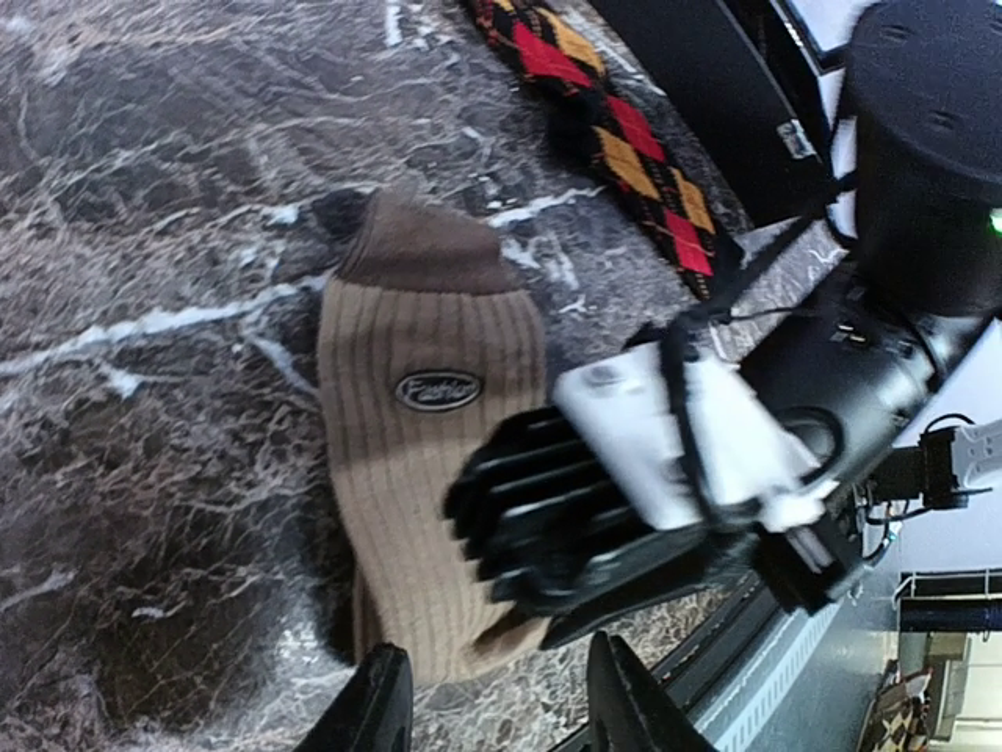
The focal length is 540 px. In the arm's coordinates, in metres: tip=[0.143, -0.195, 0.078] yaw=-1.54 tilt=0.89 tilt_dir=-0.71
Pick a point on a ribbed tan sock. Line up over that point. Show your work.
Ribbed tan sock: at (412, 517)
Going straight down, the gripper lands at: (350, 599)
Gap right in the image ≈ 0.013 m
Gap up in the image ≈ 0.026 m
Image right, in the arm's axes = (cos(yaw), sin(yaw)) = (cos(-1.54), sin(-1.54)) = (0.031, -1.000)
Image up, in the arm's axes = (-sin(yaw), cos(yaw)) = (1.000, 0.031)
Move = gap right * image right + gap up * image up = 0.013 * (0.031, -1.000) + 0.026 * (1.000, 0.031) = (0.026, -0.012) m
New position = tip + move = (0.143, -0.195) + (0.026, -0.012) = (0.169, -0.207) m
Length of the move = sqrt(0.026^2 + (-0.012)^2) = 0.029 m
Lined up before moving (within 0.02 m)? 0.029 >= 0.02, so no
